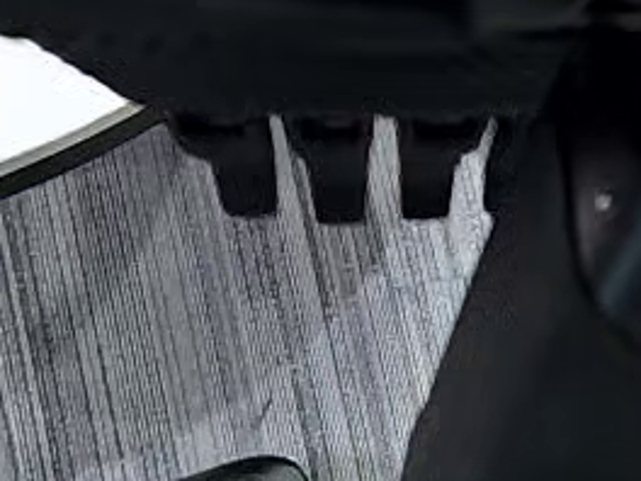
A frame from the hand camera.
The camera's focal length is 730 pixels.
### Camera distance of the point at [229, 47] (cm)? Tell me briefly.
Seen from the camera, the point at [229, 47] lies at a depth of 6.7 centimetres.

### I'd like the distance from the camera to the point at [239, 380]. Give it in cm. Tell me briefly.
The range from the camera to the point at [239, 380] is 63.0 centimetres.

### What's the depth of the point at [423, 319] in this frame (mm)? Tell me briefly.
The camera sees the point at [423, 319] at a depth of 663 millimetres.

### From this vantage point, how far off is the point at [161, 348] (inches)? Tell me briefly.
The point at [161, 348] appears at a camera distance of 24.7 inches.

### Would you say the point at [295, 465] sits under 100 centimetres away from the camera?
yes

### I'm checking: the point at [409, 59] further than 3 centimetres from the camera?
yes

